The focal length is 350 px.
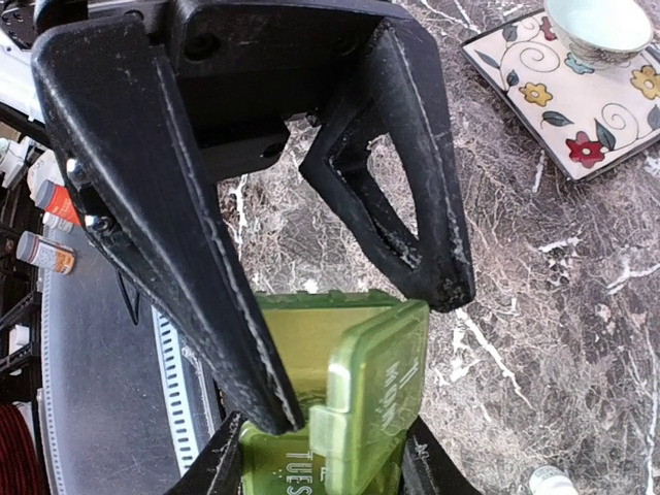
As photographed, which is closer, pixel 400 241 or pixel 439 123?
pixel 439 123

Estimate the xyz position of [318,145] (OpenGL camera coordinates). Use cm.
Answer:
(-0.1, 3.4, -11.5)

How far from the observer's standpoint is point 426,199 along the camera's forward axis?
8.2 cm

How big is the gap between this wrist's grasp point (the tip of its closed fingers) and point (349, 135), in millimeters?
88

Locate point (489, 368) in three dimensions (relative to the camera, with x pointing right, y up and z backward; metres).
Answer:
(0.137, -0.097, -0.253)

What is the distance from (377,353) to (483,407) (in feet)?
0.818

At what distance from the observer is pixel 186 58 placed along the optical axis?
0.064m

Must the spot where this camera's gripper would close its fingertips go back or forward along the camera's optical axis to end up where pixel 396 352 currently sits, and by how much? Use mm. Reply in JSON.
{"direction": "back", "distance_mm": 30}

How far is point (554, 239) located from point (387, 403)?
275mm

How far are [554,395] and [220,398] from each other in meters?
0.322

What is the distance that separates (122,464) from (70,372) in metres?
0.198

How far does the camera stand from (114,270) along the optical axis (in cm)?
47.9

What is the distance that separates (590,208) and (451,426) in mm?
224

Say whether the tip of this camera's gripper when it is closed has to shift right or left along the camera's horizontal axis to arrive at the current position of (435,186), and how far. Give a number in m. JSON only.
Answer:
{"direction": "right", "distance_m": 0.027}

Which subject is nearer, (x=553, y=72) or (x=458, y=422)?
(x=458, y=422)

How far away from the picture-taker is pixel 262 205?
39.4cm

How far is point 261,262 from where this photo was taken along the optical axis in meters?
0.372

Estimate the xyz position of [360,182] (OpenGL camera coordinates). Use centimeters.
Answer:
(1.3, 2.2, -11.5)

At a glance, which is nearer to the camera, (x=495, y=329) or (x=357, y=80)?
(x=357, y=80)

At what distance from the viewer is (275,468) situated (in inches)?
2.84

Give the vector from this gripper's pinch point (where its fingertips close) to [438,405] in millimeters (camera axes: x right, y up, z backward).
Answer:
(97, -77, -166)

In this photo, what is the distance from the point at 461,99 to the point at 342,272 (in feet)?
0.730

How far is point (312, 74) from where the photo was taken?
0.094 meters

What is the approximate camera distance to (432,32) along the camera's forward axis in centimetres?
37.7

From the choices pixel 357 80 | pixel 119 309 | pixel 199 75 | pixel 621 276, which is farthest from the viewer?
pixel 119 309

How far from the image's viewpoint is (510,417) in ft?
0.763

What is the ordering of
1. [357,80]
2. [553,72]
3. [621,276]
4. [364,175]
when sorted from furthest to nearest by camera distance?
[553,72] > [621,276] > [364,175] > [357,80]
